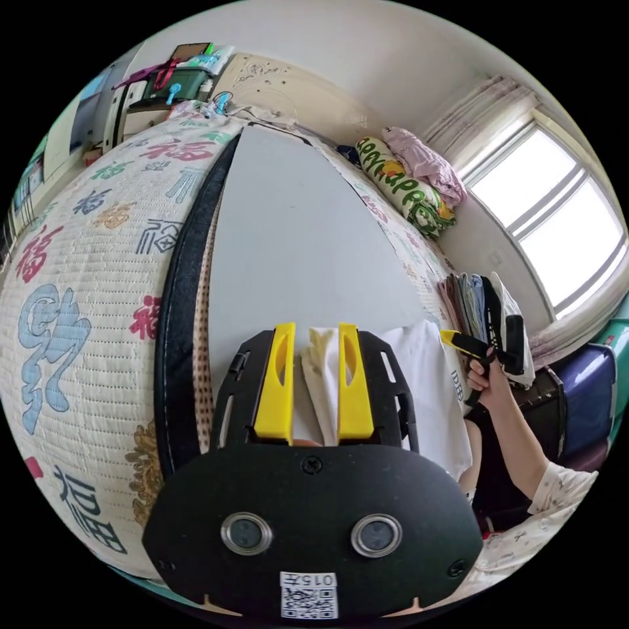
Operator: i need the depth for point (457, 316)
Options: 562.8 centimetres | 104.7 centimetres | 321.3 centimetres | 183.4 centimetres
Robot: 104.7 centimetres
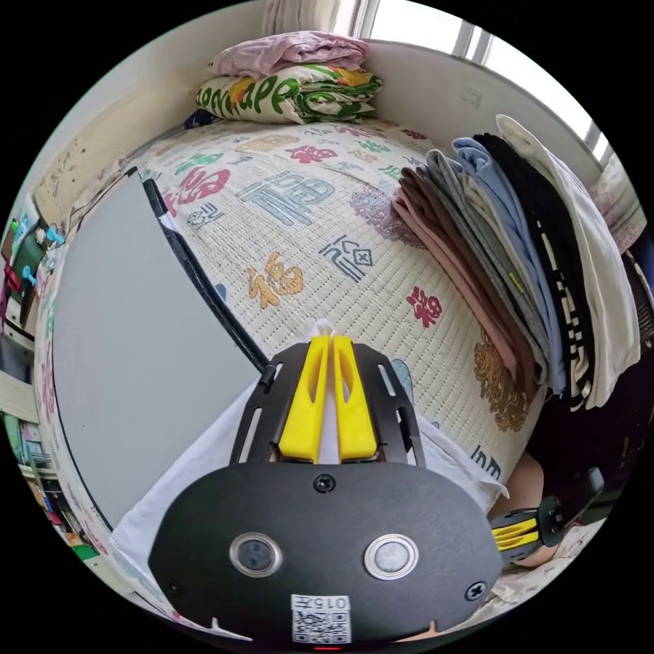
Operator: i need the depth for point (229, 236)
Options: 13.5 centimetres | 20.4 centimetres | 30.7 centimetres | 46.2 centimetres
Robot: 46.2 centimetres
